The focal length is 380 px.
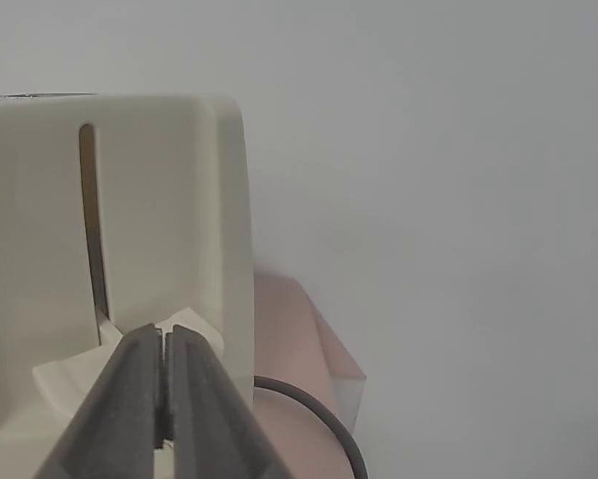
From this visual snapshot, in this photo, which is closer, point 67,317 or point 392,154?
point 67,317

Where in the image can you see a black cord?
(337,426)

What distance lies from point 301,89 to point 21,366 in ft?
0.91

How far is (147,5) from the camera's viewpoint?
0.25 metres

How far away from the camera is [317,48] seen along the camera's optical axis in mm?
290

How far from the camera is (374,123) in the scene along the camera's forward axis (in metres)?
0.32

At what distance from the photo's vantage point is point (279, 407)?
0.21 meters

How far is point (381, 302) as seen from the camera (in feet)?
1.29

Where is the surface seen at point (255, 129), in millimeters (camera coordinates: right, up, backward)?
(-33, 90, -306)

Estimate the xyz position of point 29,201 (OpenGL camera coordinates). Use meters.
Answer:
(-0.065, 0.007, -0.077)

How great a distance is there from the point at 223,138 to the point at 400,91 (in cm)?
24.8

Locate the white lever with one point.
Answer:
(71, 379)

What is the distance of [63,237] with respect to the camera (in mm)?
87

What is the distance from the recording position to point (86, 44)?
24.7 cm

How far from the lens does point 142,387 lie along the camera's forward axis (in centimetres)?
7.2

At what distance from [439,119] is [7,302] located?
0.34 m

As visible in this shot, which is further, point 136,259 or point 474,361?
point 474,361

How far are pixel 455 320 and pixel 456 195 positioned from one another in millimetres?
136
